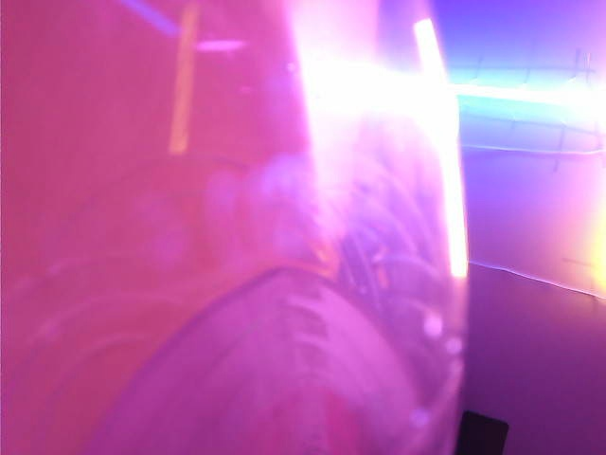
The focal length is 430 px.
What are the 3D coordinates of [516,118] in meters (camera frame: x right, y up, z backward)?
(0.743, 0.386, -1.546)

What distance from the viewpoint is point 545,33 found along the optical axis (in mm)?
1483

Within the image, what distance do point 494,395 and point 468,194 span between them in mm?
767

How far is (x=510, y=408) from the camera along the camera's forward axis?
1618mm

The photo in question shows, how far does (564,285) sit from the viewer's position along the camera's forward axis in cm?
153.2

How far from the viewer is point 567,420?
1546 mm

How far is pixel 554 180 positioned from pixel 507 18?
592 millimetres

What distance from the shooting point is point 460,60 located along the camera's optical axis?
5.217 ft

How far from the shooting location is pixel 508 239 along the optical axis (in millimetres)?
1589

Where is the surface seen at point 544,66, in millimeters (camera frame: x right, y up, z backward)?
(817, 550, -1494)

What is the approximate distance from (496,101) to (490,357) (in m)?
0.950

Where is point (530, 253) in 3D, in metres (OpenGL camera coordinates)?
(0.804, -0.099, -1.566)

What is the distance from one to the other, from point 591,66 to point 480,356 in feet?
3.583

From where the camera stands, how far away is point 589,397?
1.521 metres

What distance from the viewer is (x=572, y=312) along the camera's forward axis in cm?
152.9

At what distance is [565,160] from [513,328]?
628 mm

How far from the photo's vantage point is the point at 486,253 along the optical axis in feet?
5.316

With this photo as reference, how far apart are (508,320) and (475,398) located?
0.333 m
